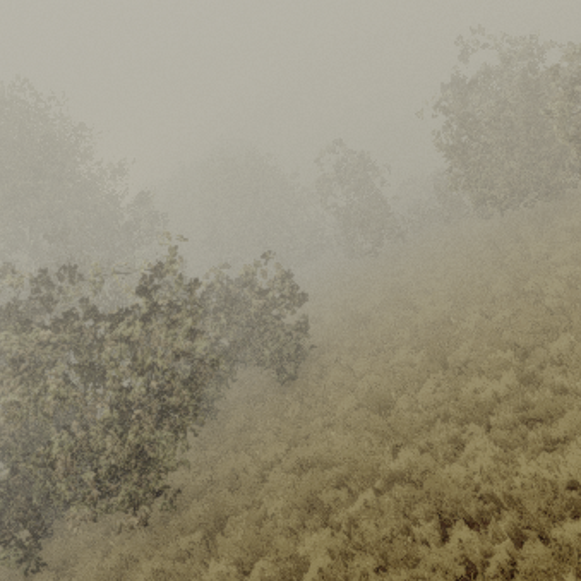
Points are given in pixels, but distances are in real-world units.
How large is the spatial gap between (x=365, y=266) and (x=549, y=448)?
26.2 m

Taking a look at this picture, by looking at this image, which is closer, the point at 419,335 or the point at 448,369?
the point at 448,369

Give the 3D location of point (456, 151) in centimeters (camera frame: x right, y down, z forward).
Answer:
(616, -518, 2021)

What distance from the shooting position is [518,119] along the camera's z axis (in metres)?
19.0

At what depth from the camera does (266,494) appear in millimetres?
10124

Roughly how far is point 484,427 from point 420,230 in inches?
1052

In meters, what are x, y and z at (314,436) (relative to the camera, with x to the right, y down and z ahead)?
(0.50, 3.04, 11.64)

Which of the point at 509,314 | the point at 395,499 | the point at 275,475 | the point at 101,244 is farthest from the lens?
the point at 101,244

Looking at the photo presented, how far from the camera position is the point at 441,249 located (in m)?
25.0

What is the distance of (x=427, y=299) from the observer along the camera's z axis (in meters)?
16.8

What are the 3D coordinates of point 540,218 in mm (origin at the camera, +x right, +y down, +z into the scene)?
(9118, -2659, 19966)

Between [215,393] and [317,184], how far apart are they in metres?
19.6

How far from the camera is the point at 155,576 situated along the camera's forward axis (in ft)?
31.2

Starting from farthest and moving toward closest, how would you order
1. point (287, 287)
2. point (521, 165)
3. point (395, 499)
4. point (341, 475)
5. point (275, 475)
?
point (521, 165), point (287, 287), point (275, 475), point (341, 475), point (395, 499)

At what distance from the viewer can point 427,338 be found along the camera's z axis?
14.5 metres

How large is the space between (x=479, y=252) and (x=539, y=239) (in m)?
2.88

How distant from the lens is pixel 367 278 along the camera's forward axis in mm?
27295

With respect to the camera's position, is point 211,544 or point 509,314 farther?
point 509,314

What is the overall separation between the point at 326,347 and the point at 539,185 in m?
10.1

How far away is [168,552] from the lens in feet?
32.0

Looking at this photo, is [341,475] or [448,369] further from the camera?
[448,369]
